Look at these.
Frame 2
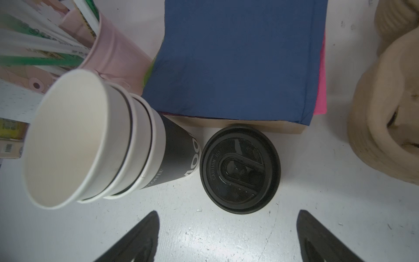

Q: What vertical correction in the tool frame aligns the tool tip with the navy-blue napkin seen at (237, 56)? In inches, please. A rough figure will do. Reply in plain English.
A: Move 3 inches up.
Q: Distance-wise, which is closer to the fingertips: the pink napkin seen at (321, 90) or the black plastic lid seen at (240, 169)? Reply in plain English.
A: The black plastic lid is the nearer one.
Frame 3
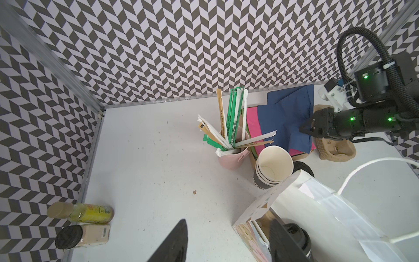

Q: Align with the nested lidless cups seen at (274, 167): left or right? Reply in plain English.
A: For the nested lidless cups seen at (274, 167), it's right.
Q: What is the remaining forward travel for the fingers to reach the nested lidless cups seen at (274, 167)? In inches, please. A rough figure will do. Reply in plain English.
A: Roughly 11 inches ahead of the tips.
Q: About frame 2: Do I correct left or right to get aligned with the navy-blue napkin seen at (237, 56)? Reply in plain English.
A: My answer: right.
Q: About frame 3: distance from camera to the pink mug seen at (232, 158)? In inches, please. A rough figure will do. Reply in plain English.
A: Somewhere near 17 inches.
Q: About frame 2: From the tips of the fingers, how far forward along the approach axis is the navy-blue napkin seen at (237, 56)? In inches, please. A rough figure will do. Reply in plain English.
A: Something like 5 inches.
